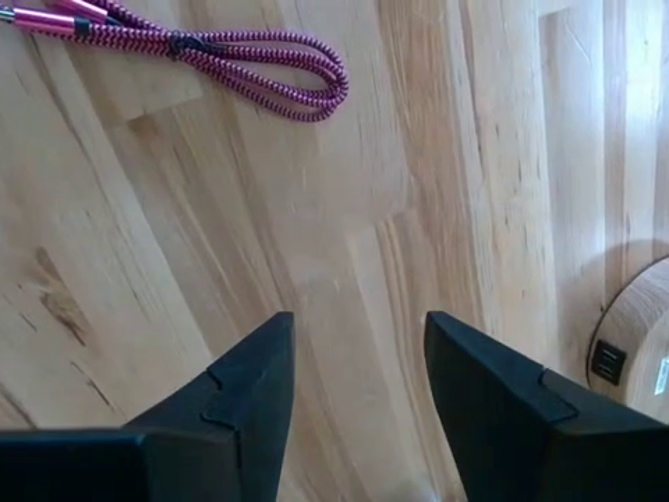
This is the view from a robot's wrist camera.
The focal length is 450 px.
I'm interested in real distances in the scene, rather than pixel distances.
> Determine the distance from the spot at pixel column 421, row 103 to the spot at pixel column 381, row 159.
3.5 cm
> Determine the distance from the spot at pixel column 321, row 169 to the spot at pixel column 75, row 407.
17.2 cm
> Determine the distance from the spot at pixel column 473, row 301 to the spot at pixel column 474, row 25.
16.1 cm
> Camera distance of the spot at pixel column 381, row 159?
23.6 cm
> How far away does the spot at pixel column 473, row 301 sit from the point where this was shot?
29.2 cm
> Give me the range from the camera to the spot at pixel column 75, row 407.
22.1 cm
